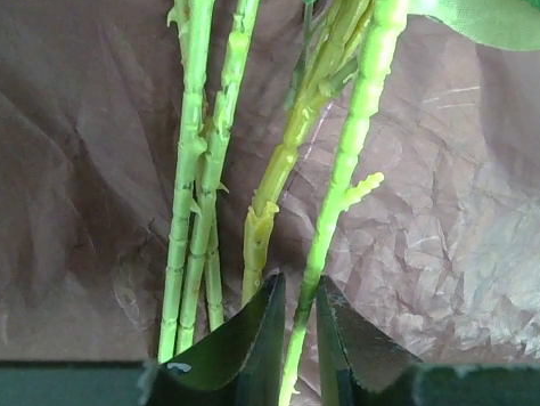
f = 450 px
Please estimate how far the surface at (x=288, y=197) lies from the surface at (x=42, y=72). Approximately 7.3 cm
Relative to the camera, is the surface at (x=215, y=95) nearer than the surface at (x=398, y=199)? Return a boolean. True
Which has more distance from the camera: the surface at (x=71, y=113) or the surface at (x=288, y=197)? The surface at (x=288, y=197)
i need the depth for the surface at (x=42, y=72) Approximately 11.2 cm
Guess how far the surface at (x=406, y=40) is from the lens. Approximately 12.5 cm
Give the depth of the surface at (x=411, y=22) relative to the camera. Approximately 12.4 cm
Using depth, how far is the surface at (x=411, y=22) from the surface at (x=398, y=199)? Approximately 5.5 cm
